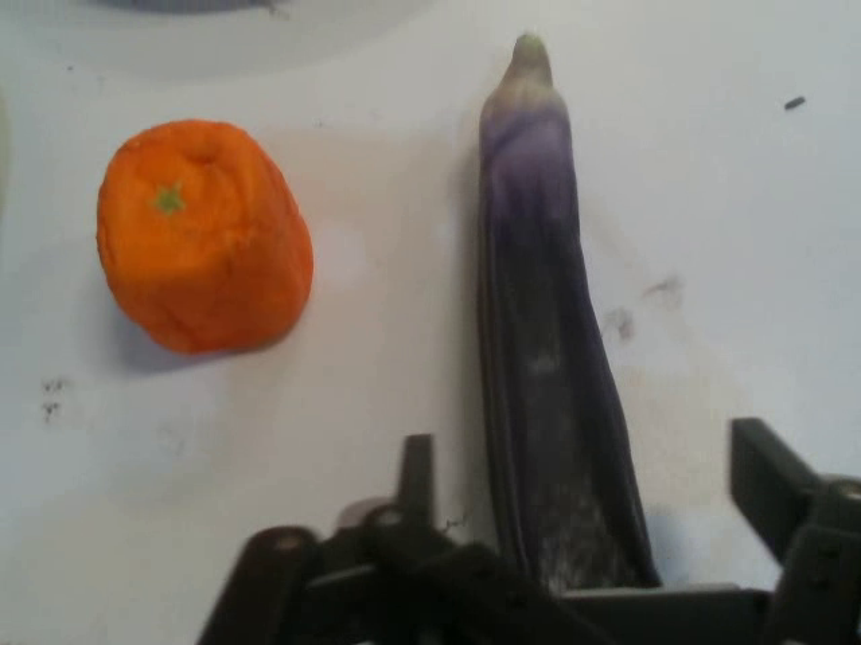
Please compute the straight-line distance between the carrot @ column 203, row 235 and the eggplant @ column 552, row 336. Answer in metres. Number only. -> 0.102
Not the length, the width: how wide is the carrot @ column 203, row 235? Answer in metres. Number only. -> 0.065
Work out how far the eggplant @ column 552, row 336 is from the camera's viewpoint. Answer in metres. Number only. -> 0.236
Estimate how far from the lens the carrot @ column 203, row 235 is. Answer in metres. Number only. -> 0.220
